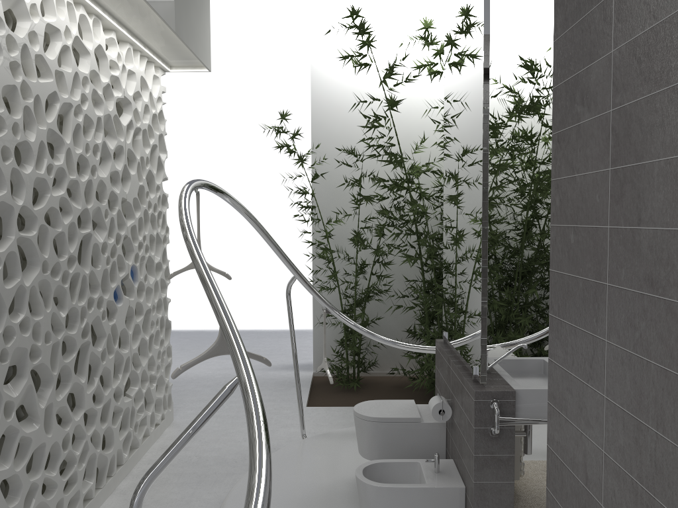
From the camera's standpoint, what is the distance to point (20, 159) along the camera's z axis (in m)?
2.99

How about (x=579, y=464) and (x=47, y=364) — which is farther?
(x=47, y=364)

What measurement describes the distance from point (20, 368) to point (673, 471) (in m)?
2.83

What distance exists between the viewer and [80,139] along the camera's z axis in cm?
350

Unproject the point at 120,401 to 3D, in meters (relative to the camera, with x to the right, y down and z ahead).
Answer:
(-1.52, 1.02, 4.08)

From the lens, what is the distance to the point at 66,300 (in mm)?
3310

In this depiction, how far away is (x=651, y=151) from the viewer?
1169 millimetres

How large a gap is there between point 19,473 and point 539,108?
4.83m

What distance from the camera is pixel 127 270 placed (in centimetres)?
422

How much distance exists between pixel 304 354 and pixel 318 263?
5.30 feet

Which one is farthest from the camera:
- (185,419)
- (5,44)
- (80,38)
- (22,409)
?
(185,419)

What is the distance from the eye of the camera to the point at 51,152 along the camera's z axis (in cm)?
332

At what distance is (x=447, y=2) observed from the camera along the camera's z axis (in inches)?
264

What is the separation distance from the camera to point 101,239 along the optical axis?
379 cm

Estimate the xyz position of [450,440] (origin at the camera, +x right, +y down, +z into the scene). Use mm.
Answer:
(653, 1091, 3436)

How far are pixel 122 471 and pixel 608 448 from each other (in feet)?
11.9

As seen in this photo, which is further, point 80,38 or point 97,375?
point 97,375

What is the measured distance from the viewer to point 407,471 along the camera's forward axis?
131 inches

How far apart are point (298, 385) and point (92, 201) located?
2131 millimetres

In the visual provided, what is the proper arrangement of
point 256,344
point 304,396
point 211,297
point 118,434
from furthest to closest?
point 256,344, point 304,396, point 118,434, point 211,297

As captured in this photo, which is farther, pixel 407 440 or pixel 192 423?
pixel 407 440

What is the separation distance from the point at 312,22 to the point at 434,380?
421cm

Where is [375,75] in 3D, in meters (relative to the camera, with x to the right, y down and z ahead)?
(0.42, -2.06, 6.76)
